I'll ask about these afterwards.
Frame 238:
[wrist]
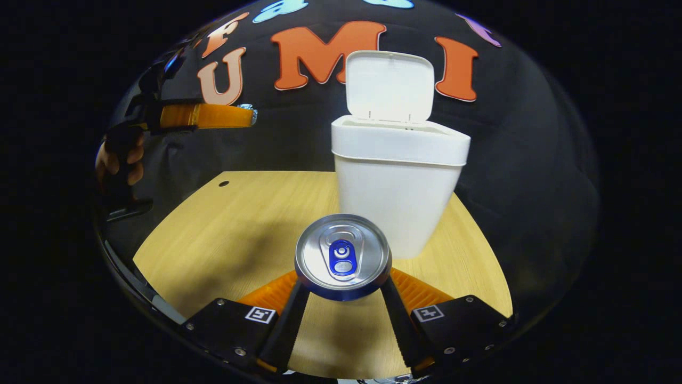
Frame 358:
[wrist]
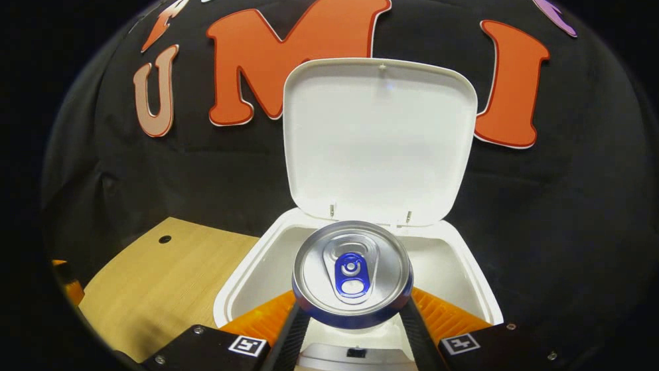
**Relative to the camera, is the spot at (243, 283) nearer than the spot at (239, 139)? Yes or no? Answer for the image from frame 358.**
Yes

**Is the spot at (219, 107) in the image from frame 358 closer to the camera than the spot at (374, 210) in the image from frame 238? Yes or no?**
No

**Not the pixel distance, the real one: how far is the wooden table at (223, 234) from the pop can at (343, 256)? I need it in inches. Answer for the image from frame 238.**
16.6

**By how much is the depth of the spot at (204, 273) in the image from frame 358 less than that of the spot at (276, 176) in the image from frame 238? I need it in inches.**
6.0

